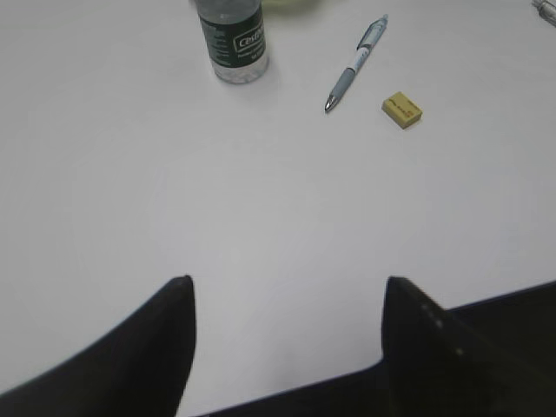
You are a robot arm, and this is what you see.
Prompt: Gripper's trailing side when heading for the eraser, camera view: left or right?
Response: left

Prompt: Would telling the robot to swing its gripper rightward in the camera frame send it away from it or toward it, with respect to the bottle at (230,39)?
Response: away from it

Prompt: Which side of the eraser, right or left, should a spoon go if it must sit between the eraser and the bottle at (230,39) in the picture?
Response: left

